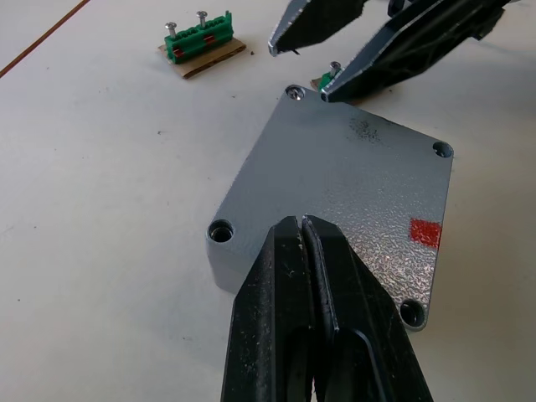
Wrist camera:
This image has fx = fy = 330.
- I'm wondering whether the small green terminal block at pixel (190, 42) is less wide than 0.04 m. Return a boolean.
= true
